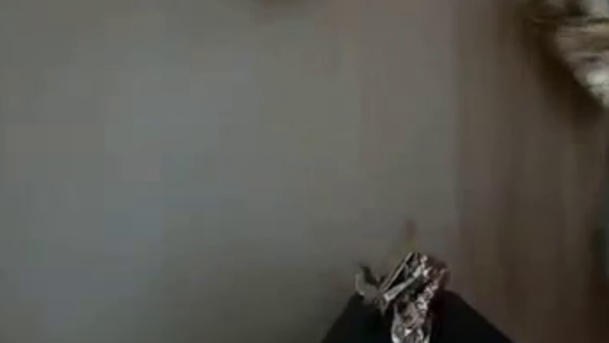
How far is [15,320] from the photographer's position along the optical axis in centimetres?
10.1

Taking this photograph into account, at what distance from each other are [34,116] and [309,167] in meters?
0.052

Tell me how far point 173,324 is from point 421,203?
0.055m

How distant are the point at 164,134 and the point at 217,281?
0.098 ft

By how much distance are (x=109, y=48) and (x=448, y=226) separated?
76 mm

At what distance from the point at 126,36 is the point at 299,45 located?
0.034m

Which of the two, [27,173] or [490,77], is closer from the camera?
[27,173]

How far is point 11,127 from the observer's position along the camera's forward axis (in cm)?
10.9

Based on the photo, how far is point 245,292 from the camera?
109mm

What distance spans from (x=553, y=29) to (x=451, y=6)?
2.4 centimetres

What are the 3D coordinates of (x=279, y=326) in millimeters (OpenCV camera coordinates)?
(-5, 29, 109)

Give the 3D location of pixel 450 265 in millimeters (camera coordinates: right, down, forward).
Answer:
(30, 20, 117)

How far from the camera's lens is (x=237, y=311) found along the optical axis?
10.8 centimetres

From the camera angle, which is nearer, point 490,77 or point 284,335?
point 284,335

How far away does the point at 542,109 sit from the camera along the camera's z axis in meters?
0.129

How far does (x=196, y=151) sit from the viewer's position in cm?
11.3

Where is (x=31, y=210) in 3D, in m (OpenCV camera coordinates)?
(-0.049, 0.007, 0.106)

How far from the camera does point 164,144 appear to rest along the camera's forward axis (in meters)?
0.113

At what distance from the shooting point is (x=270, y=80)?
4.70 inches

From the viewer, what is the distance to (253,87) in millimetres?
118
